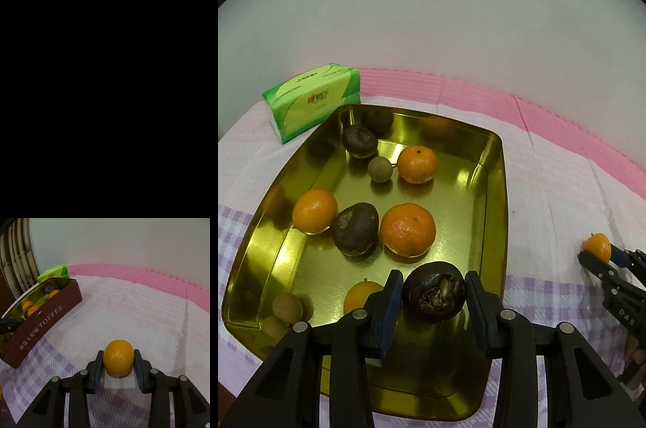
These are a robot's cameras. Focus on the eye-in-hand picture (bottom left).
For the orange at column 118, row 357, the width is 3.3 cm.
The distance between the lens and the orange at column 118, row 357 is 9.4 cm.
